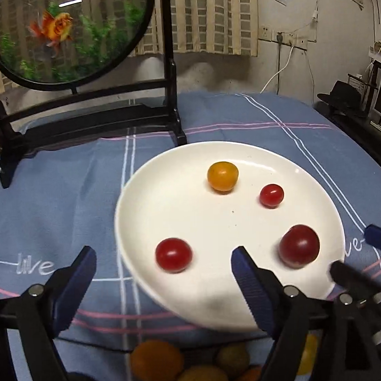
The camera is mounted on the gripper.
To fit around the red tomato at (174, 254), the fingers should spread 3.2 cm.
